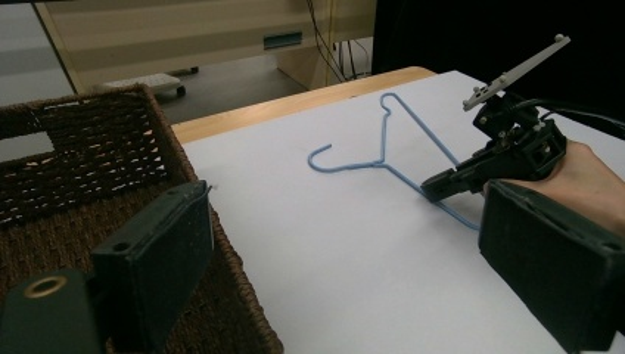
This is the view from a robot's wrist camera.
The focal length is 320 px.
What is the depth value of the spot at (x=199, y=303)? Report lengths in inches. Roughly is fine.
Answer: 10 inches.
What is the depth value of the spot at (x=378, y=124)? Report lengths in inches. Roughly is fine.
Answer: 20 inches.
What is the depth value of the spot at (x=266, y=73)? Report lengths in inches. Roughly is fine.
Answer: 84 inches.
What is the depth value of the spot at (x=75, y=44)? Report lengths in inches. Roughly is fine.
Answer: 44 inches.
What is the depth value of the spot at (x=285, y=80)? Report lengths in inches. Roughly is fine.
Answer: 80 inches.
What is the depth value of the spot at (x=332, y=205)? Report lengths in inches. Roughly is fine.
Answer: 14 inches.
Compute the depth of the spot at (x=389, y=292) in camera coordinates. Report lengths in inches. Roughly is fine.
Answer: 11 inches.
